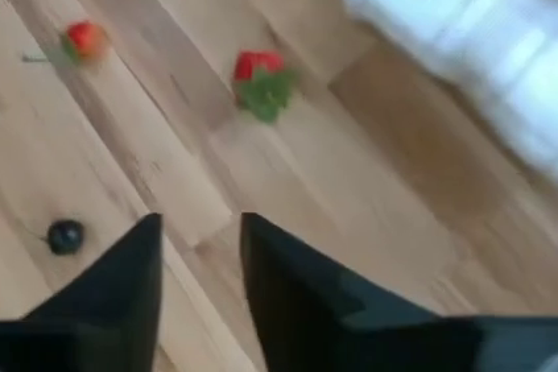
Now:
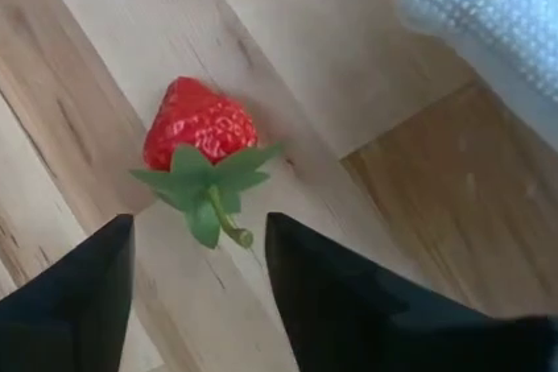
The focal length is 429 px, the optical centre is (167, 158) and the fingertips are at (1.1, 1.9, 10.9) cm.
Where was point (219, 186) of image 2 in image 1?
[272, 92]
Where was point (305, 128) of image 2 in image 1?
[306, 72]
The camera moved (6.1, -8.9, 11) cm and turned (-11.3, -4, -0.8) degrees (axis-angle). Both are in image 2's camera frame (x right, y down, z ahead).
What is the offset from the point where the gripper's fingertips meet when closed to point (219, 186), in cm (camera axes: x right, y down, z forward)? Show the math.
Match in image 1: (272, 92)
Lens distortion: small
Corrected for the turn = (272, 92) rotated by (11.3, 4, 0.8) degrees = (313, 1)
Disparity in y = 1 - 186 = -185 px
Pixels from centre = 1 - 158 = -157 px
Depth = (focal length × move down - pixels from centre × move ahead) / disparity = (429 × (-8.9) - (-157) × 11) / (-185) = (-3818.1 - (-1727)) / (-185) = -2091.1 / (-185) = 11.3 cm
Right of the camera = (x - centre x) × depth / focal length = (219 - 167) × 11.3 / 429 = 1.4 cm
Down from the camera = (y - centre y) × depth / focal length = (186 - 158) × 11.3 / 429 = 0.7 cm
Offset = (right, down, depth) - fingertips = (1.4, 0.7, 11.3) - (1.1, 1.9, 10.9) = (0.3, -1.2, 0.4) cm
Between the fingers? maybe
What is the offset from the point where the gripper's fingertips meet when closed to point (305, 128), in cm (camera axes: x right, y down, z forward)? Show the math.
Match in image 1: (306, 72)
Lens distortion: small
Corrected for the turn = (306, 72) rotated by (11.3, 4, 0.8) degrees = (352, -22)
Disparity in y = -22 - 128 = -150 px
Pixels from centre = -22 - 158 = -180 px
Depth = (focal length × move down - pixels from centre × move ahead) / disparity = (429 × (-8.9) - (-180) × 11) / (-150) = (-3818.1 - (-1980)) / (-150) = -1838.1 / (-150) = 12.3 cm
Right of the camera = (x - centre x) × depth / focal length = (305 - 167) × 12.3 / 429 = 4.0 cm
Down from the camera = (y - centre y) × depth / focal length = (128 - 158) × 12.3 / 429 = -0.9 cm
Offset = (right, down, depth) - fingertips = (4.0, -0.9, 12.3) - (1.1, 1.9, 10.9) = (2.9, -2.8, 1.4) cm
Between the fingers? no
